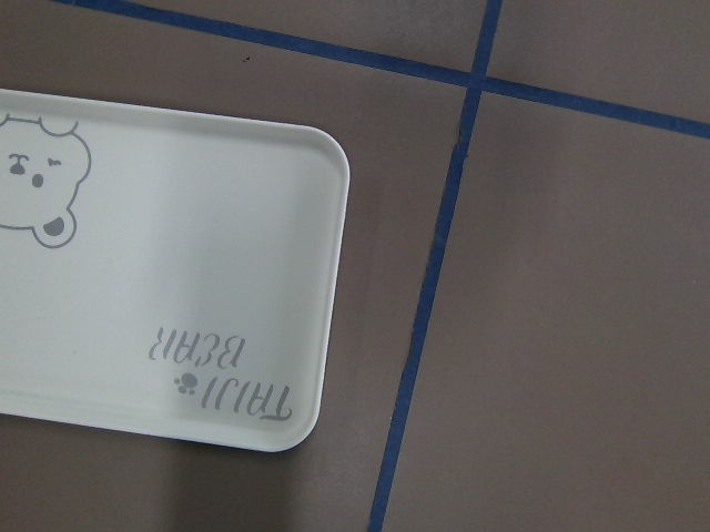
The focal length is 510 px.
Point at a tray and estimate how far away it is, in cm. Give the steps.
Location: (171, 237)
Opposite edges: (138, 433), (177, 113)
Size in the image = √((177 - 138)² + (433 - 113)²) = 322 px
Physical size ≈ 22.5 cm
Depth = focal length · physical size / size in the image = 510 · 22.5 / 322 = 35.6 cm
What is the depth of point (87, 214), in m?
0.362
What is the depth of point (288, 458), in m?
0.361
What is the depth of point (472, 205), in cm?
35.6
